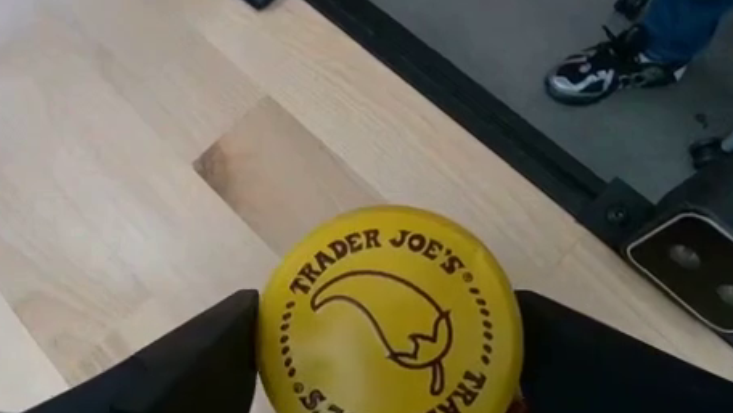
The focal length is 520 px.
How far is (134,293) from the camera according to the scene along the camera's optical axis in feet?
0.67

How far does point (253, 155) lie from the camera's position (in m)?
0.22

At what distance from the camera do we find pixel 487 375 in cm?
8.7

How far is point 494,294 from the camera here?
9.2cm

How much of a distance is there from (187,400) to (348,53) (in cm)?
19.5

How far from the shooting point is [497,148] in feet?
0.71

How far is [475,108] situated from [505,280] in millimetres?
142

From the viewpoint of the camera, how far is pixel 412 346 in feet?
0.29

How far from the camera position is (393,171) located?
216mm

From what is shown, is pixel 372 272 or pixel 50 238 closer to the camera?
pixel 372 272

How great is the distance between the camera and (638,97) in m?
1.11

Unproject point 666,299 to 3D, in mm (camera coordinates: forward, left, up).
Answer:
(193, -109, -34)

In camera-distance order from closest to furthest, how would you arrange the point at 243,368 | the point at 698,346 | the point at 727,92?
the point at 243,368
the point at 698,346
the point at 727,92

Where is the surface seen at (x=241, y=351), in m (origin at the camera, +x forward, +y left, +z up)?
(0.086, 0.021, -0.024)

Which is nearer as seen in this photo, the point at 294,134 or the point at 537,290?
the point at 537,290

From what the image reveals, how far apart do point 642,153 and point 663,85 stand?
159 millimetres

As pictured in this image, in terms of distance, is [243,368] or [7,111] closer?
[243,368]

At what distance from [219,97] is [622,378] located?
20.4 cm

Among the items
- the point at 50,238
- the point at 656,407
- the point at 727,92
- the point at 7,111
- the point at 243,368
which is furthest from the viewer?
the point at 727,92

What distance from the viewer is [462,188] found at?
0.21 meters

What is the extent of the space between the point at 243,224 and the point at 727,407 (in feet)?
0.59

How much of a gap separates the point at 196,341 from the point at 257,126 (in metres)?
0.16

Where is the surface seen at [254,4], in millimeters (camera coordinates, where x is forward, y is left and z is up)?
(245, 52, 95)
